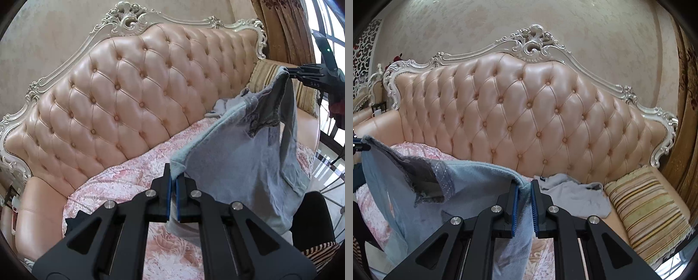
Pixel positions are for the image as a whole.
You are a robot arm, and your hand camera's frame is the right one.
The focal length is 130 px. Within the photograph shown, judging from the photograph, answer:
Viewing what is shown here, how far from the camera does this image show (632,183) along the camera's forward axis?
1.620 ft

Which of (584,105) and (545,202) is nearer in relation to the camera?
(545,202)

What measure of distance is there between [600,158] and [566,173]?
209 millimetres

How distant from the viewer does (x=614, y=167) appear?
2.085 ft

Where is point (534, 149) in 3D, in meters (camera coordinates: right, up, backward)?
(0.049, -0.007, -0.663)

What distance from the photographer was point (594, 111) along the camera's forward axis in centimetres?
58.5

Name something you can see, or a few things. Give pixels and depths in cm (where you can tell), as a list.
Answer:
- striped cushion [650, 215]
- blue T-shirt [474, 178]
- tufted pink leather sofa [525, 112]: 61.2 cm

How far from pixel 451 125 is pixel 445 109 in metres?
0.104

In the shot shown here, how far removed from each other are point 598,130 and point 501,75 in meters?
0.563

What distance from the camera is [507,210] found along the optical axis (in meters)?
0.074

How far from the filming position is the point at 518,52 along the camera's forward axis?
2.142 ft

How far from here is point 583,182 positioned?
704mm

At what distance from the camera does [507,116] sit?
624 millimetres

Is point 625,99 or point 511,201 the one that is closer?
point 511,201

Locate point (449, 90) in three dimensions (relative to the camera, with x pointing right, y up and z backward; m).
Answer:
(-0.422, 0.330, -0.617)

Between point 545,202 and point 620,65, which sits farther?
point 620,65

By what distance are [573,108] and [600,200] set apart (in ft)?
1.497

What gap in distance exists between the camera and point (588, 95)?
23.11 inches
